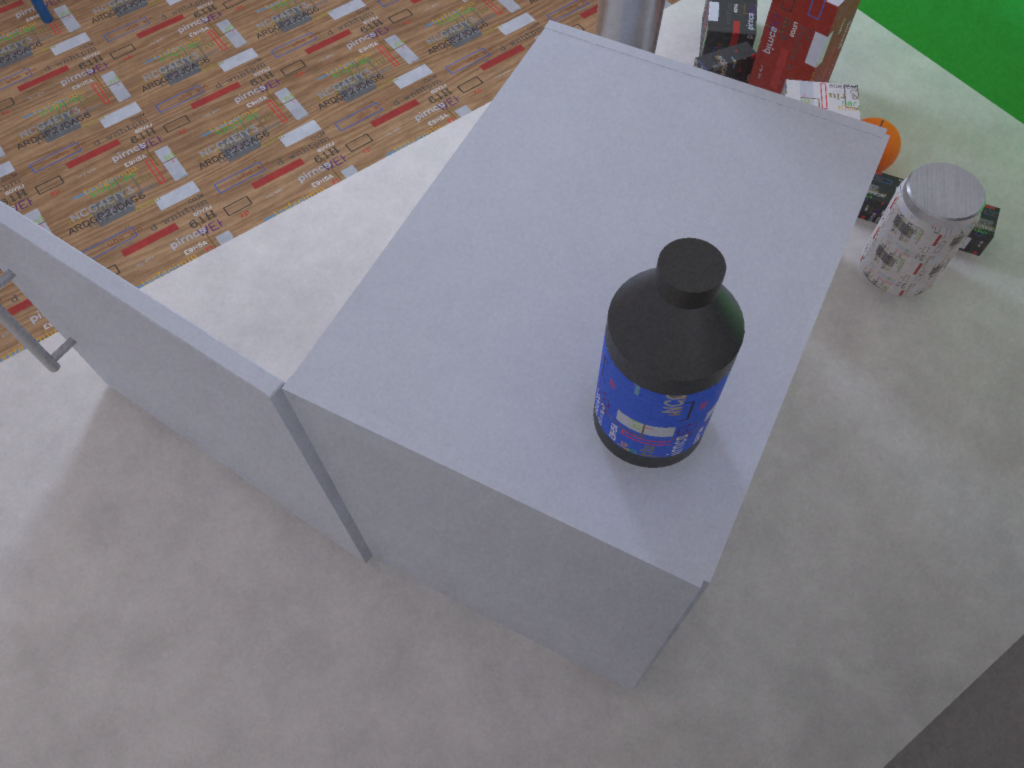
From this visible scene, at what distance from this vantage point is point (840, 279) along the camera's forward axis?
3.180 ft

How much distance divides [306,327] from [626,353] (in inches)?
24.64

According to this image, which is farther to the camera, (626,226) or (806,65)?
(806,65)

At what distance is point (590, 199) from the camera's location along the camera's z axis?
1.905 feet

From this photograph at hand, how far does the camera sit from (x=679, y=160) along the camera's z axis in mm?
597

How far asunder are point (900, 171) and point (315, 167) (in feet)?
4.33

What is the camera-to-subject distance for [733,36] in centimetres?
106.8

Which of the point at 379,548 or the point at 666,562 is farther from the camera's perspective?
the point at 379,548

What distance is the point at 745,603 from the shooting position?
2.598ft

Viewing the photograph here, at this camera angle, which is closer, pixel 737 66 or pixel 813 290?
pixel 813 290

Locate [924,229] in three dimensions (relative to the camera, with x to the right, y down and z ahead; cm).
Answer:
(42.4, -15.9, 85.8)

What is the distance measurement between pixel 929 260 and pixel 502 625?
1.931 ft

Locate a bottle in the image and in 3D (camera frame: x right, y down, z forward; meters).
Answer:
(667, 355), at (0.072, -0.013, 0.387)

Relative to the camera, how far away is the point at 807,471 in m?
0.85

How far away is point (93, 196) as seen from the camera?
6.262 feet

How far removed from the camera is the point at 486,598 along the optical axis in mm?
726

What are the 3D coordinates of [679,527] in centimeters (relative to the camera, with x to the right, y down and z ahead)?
(9.3, 8.0, 46.6)

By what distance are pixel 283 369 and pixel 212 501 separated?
0.16 m
